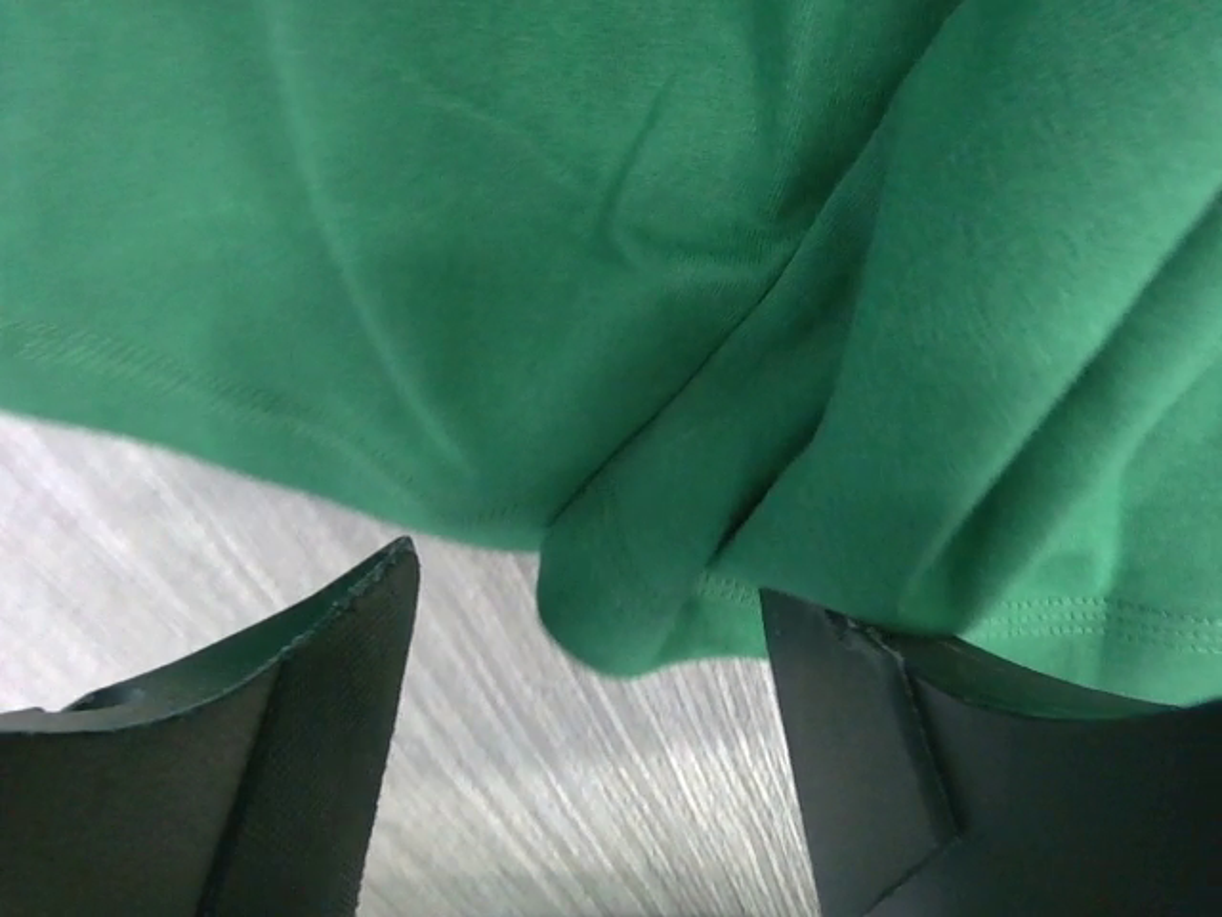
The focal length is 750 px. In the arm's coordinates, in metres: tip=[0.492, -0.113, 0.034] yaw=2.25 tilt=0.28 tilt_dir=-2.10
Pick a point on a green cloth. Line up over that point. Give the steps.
Green cloth: at (697, 300)
Going straight down, the gripper lands at: (595, 554)
Gap right in the image ~ 0.016 m
Gap up in the image ~ 0.052 m
Image right, in the arm's axes = (cos(yaw), sin(yaw)) = (cos(2.25), sin(2.25)) = (-0.628, 0.778)
Image up, in the arm's axes = (-sin(yaw), cos(yaw)) = (-0.778, -0.628)
Move = gap right * image right + gap up * image up = 0.016 * (-0.628, 0.778) + 0.052 * (-0.778, -0.628) = (-0.051, -0.020) m
Target = tip + move = (0.492, -0.113) + (-0.051, -0.020) = (0.441, -0.133) m
Distance to move = sqrt((-0.051)**2 + (-0.020)**2) = 0.055 m
Lined up before the move (within 0.02 m)? 0.055 >= 0.02, so no
